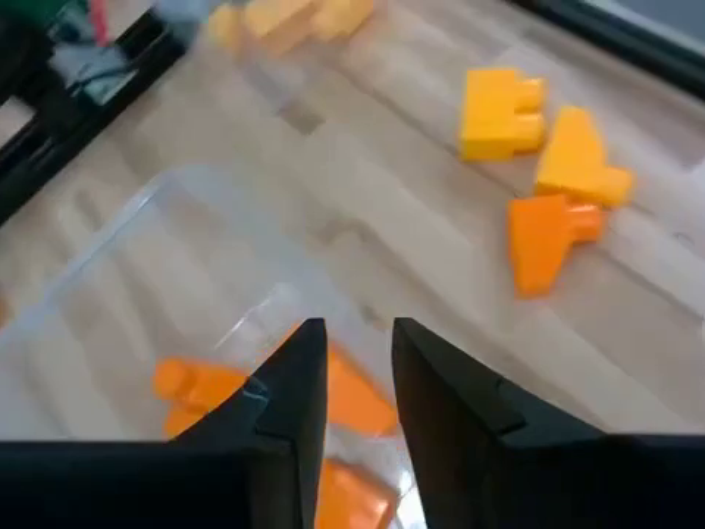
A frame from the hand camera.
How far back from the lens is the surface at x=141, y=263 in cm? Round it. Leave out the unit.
43
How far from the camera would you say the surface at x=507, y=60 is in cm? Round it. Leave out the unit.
40
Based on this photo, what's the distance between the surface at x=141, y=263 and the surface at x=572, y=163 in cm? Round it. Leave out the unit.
37
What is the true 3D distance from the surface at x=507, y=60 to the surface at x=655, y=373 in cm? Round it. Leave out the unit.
26
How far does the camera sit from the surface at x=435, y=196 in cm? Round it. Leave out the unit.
38
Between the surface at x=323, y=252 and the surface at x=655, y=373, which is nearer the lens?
surface at x=655, y=373
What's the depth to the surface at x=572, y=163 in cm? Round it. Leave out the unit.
33
